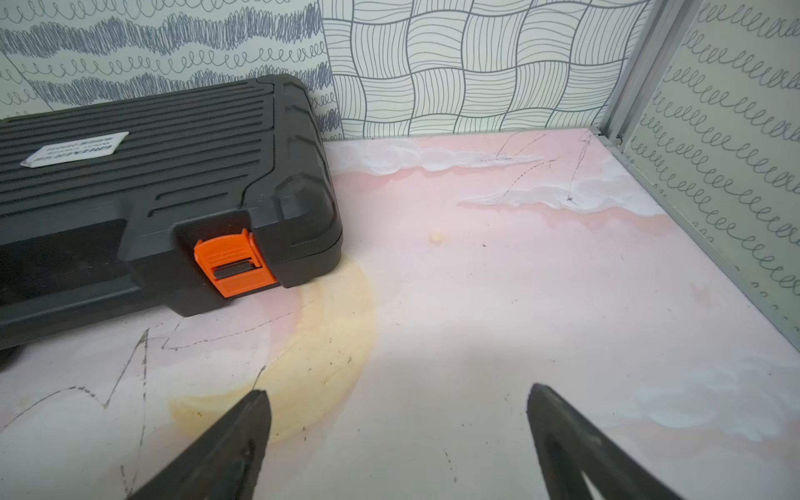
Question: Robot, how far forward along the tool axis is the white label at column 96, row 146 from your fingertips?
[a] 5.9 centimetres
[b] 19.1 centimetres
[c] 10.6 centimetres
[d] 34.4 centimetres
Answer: [b] 19.1 centimetres

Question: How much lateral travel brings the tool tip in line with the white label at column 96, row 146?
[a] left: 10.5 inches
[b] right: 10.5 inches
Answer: [a] left: 10.5 inches

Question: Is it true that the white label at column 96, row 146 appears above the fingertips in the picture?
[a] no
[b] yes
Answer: [b] yes

